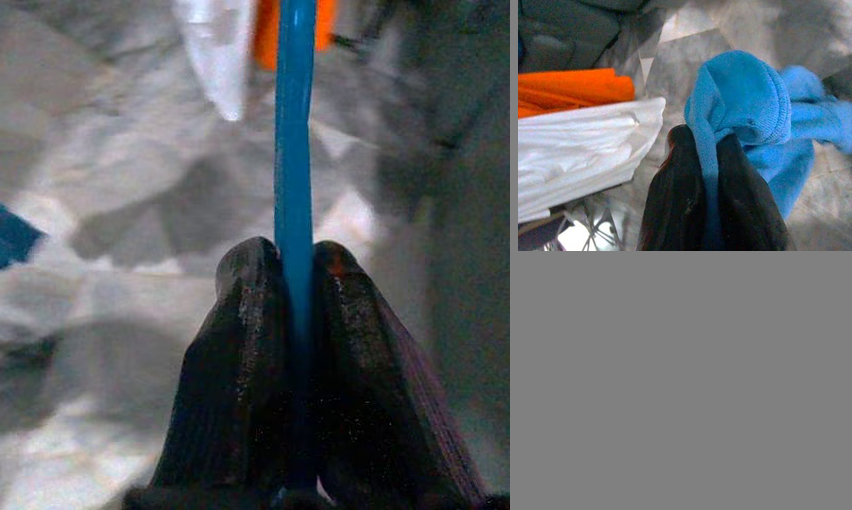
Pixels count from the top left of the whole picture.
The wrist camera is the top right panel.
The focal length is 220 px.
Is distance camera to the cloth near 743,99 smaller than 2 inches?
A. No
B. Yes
A
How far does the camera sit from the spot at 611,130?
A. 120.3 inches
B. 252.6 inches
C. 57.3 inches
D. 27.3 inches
D
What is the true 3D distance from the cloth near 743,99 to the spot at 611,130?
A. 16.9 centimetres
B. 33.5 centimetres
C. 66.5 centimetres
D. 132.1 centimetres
C
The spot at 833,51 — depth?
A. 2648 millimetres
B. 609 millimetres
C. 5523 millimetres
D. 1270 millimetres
B
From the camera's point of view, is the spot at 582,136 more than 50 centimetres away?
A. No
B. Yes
B
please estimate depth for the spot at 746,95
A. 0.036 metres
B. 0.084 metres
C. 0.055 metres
B
